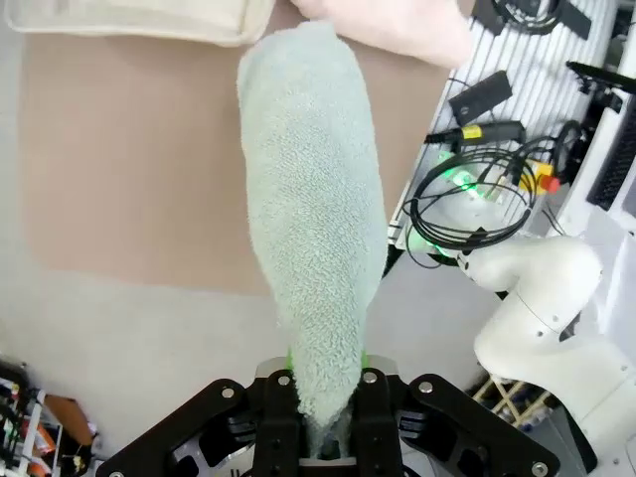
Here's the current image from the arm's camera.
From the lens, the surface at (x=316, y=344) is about 11.2 centimeters away.
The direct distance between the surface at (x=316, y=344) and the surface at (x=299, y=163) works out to 7.6 centimeters.
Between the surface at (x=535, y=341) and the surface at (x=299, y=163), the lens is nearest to the surface at (x=299, y=163).
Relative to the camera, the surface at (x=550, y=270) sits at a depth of 43.6 centimeters.
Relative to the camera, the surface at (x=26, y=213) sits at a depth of 43.3 centimeters.
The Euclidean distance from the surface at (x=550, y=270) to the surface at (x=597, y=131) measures 54.8 centimeters.
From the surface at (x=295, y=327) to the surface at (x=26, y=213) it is 55.3 centimeters.
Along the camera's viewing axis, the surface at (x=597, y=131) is 67.5 centimeters out.
